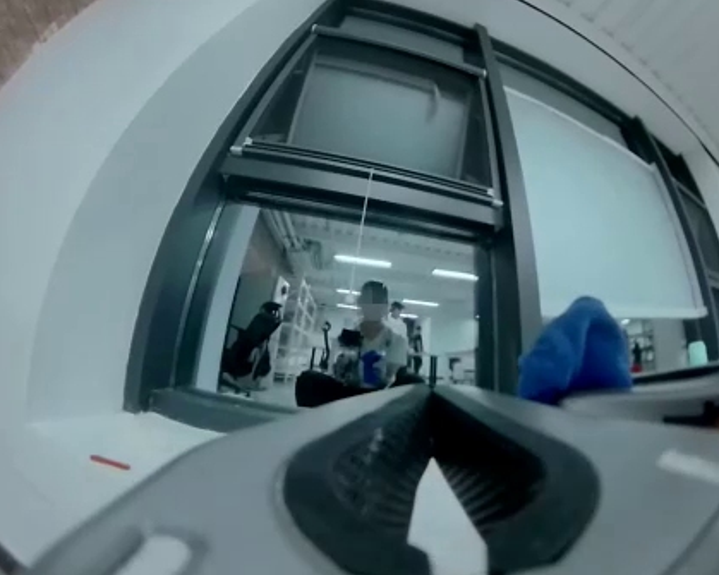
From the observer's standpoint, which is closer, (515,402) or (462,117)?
(515,402)

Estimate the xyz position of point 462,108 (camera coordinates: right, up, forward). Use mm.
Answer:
(471, 876, 1012)

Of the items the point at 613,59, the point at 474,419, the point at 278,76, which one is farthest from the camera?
the point at 613,59

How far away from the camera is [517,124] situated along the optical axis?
3.202 ft

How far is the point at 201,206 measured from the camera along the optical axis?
61.5cm

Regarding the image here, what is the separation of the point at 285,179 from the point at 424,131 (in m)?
0.685

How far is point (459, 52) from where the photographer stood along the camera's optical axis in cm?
117.6

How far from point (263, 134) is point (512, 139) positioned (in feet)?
2.953

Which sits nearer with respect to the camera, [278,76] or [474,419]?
[474,419]

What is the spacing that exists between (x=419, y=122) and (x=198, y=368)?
1238 mm

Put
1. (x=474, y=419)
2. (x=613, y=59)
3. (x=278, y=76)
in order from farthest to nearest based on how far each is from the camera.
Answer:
(x=613, y=59), (x=278, y=76), (x=474, y=419)

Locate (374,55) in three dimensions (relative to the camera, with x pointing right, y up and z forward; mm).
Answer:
(18, 1057, 924)

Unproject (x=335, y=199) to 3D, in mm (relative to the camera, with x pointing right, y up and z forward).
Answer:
(-78, 260, 755)

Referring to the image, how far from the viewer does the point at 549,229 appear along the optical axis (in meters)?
0.880

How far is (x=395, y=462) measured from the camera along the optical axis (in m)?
0.085

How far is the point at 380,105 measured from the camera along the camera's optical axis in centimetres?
98.9

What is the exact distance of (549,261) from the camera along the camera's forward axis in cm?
85.3

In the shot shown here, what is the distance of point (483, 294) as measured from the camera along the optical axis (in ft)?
2.561

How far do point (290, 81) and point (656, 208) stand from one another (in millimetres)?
2316

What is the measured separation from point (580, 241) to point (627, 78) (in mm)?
1630

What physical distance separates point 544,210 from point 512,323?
639mm

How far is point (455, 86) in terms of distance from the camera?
0.971m

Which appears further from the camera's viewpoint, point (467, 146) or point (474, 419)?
point (467, 146)
